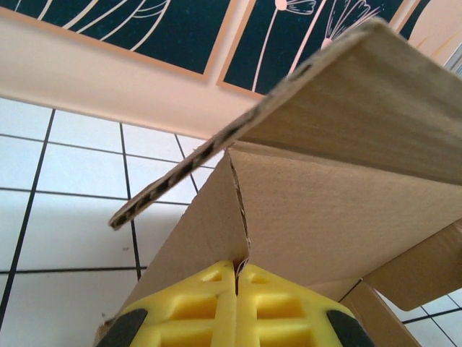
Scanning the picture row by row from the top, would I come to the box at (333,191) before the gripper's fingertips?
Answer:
yes
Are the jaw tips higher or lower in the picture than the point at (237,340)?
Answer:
higher
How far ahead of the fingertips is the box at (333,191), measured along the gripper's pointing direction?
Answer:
2 in
